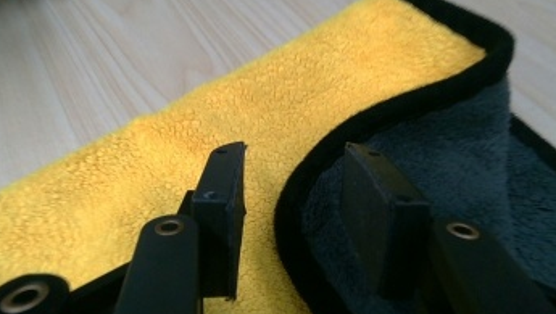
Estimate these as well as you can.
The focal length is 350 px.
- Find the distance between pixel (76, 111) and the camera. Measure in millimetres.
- 159 millimetres.
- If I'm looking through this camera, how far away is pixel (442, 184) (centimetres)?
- 11.8 centimetres.
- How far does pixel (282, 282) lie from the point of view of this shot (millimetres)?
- 120 millimetres.
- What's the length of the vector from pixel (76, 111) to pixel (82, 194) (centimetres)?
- 4.9 centimetres.
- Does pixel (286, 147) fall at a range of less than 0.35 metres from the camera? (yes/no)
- Yes.
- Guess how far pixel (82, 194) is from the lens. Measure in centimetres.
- 13.2 centimetres.
